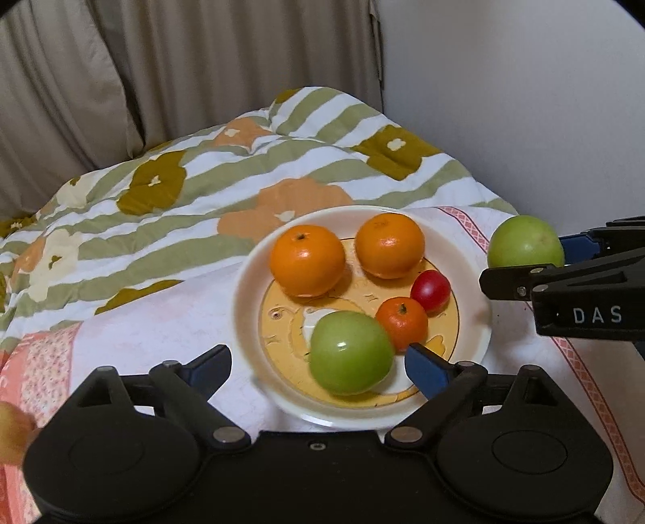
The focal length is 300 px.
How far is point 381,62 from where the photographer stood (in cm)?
102.8

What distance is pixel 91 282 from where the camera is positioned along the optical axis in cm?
57.8

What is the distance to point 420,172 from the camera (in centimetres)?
63.1

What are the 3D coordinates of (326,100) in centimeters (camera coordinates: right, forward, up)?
(2.9, 85.7, 58.3)

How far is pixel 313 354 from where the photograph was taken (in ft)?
0.581

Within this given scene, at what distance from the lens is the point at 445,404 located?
2.88 inches

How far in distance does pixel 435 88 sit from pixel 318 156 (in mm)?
573

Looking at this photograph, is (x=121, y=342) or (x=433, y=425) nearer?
(x=433, y=425)

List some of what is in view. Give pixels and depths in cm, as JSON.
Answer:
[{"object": "small tangerine", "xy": [402, 322], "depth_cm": 19.7}, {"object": "small red fruit", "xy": [430, 290], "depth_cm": 21.7}]

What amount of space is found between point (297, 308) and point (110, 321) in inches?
8.14

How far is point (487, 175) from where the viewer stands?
0.809 metres

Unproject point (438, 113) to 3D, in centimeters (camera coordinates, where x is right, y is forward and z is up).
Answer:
(43.2, 89.2, 59.6)

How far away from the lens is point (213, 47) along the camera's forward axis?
0.843 meters

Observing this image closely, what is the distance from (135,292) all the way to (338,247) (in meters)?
0.492

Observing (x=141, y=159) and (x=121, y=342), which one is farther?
(x=141, y=159)

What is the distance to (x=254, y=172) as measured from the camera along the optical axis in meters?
0.695

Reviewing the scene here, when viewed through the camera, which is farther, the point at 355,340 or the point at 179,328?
the point at 179,328

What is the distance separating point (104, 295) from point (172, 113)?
822 millimetres
